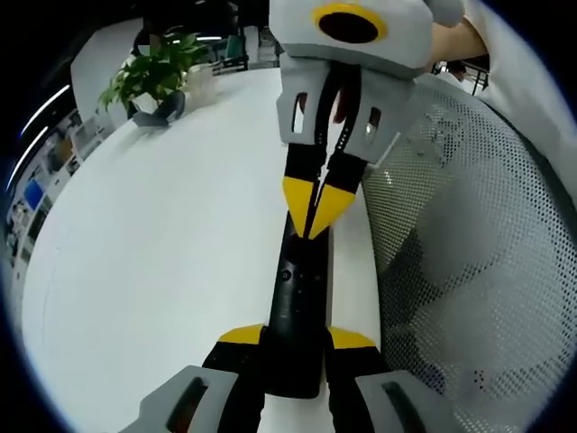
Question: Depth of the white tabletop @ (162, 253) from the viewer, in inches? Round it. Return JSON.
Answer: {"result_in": 6}

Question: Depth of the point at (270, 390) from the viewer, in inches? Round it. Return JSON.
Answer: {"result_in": 3}

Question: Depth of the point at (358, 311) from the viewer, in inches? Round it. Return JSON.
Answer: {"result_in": 5}

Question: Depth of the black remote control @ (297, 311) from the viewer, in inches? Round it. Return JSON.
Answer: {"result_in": 5}

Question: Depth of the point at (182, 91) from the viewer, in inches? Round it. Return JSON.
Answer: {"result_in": 14}

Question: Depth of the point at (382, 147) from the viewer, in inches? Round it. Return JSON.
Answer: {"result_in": 4}

